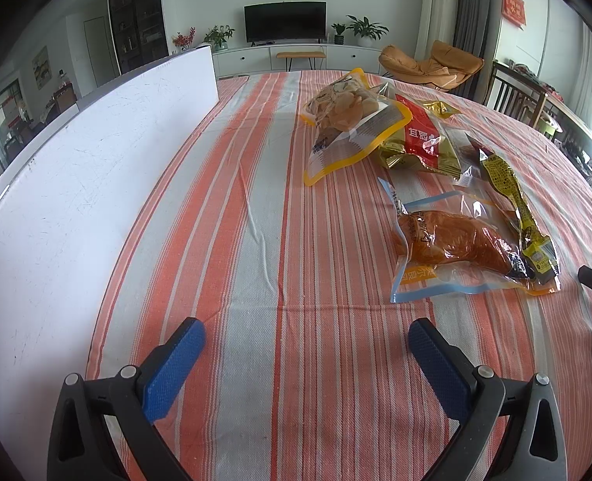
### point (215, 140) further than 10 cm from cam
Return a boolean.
true

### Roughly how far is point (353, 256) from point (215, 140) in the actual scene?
19.4 cm

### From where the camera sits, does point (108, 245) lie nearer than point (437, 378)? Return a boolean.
false

